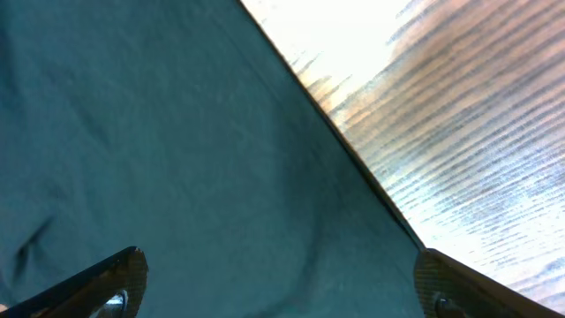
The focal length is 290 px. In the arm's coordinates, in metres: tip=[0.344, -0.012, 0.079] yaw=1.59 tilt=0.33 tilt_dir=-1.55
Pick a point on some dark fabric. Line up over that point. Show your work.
Dark fabric: pixel (173, 155)
Spot straight below the gripper: (328, 158)
Gap right in the image ≈ -0.115 m
Gap up in the image ≈ -0.016 m
Image right, in the arm's axes = (cos(yaw), sin(yaw)) = (cos(1.59), sin(1.59)) = (-0.019, 1.000)
Image up, in the arm's axes = (-sin(yaw), cos(yaw)) = (-1.000, -0.019)
Move = gap right × image right + gap up × image up = -0.115 × (-0.019, 1.000) + (-0.016) × (-1.000, -0.019) = (0.018, -0.115) m
Goal = tip + move = (0.344, -0.012) + (0.018, -0.115) = (0.362, -0.127) m
Distance to move = √(0.018² + (-0.115)²) = 0.116 m
Lined up already (within 0.02 m)? 0.116 ≥ 0.02, so no
